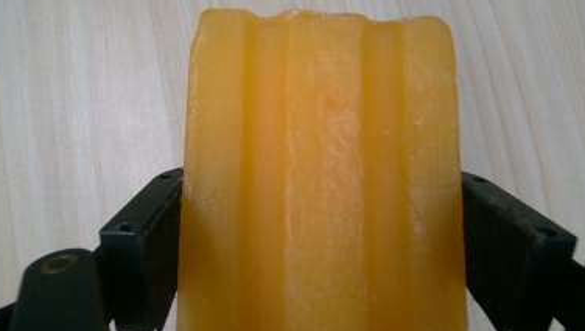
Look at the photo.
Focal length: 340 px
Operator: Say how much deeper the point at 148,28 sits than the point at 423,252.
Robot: about 9.6 centimetres
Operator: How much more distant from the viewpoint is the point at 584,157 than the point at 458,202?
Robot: about 9.6 centimetres
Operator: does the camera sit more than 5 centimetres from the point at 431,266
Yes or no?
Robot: yes
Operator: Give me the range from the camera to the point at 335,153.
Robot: about 7.9 centimetres
